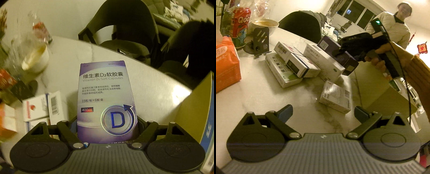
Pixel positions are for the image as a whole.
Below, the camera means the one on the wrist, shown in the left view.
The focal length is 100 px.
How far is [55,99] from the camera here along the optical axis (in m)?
0.163

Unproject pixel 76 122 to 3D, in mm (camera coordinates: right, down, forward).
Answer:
(-34, 32, 101)

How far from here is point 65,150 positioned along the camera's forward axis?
0.165 ft

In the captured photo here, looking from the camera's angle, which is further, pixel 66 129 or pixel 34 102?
pixel 34 102

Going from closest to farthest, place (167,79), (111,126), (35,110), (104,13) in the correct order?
1. (111,126)
2. (35,110)
3. (167,79)
4. (104,13)

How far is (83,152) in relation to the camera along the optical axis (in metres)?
0.051

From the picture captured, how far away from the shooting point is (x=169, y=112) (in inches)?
7.23

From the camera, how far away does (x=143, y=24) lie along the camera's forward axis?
52.2 cm

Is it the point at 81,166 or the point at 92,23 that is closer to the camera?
the point at 81,166

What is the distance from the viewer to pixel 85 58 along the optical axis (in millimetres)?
285

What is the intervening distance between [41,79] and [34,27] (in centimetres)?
23.0

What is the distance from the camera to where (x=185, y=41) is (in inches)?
15.69

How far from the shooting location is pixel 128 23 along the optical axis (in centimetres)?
58.6

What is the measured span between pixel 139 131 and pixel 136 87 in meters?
0.140

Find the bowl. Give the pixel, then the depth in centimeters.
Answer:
(35, 58), 28.8 centimeters

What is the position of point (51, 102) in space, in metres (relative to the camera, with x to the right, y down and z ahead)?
(-0.101, 0.019, 0.161)

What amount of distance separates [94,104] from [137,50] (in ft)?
2.350

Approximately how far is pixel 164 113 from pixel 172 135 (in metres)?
0.143
